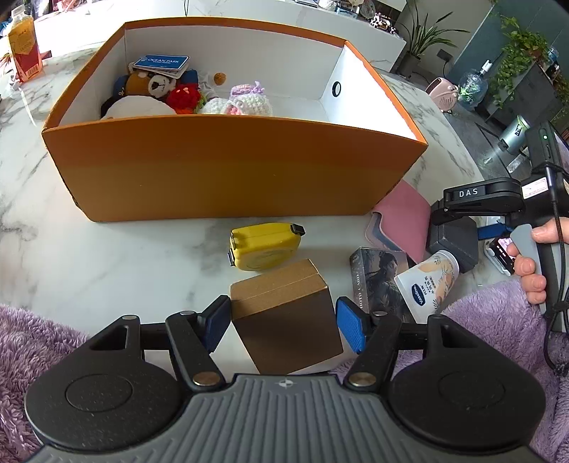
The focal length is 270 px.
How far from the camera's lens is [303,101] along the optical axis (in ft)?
1.189

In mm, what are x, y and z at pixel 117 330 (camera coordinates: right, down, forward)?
(-60, 33, 77)

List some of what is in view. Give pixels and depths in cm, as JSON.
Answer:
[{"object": "white tube", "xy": [426, 281], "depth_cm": 22.8}, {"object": "teddy bear", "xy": [149, 83], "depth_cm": 22.4}, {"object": "pink pouch", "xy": [402, 221], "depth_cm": 27.4}, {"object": "orange box", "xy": [227, 171], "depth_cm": 18.4}, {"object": "yellow tape measure", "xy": [265, 245], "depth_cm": 18.7}, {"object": "blue card", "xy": [162, 64], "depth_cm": 22.3}]

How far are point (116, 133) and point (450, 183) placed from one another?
462 millimetres

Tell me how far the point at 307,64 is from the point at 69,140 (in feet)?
1.022

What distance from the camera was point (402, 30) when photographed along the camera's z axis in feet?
4.592

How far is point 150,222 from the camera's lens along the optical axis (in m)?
0.221

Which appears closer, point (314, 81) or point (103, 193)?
point (103, 193)

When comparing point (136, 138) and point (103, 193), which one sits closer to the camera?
point (136, 138)

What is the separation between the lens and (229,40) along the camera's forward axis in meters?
0.257

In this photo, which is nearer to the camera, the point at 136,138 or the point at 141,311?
the point at 136,138

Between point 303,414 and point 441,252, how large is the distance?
0.282 metres

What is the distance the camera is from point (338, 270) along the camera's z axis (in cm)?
25.0

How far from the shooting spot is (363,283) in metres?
0.226

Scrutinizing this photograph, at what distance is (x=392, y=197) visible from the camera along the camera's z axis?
0.934 ft

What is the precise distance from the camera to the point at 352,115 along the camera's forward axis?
0.985 ft

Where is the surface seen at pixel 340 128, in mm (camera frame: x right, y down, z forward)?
(37, -73, 165)

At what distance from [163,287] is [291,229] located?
114 millimetres
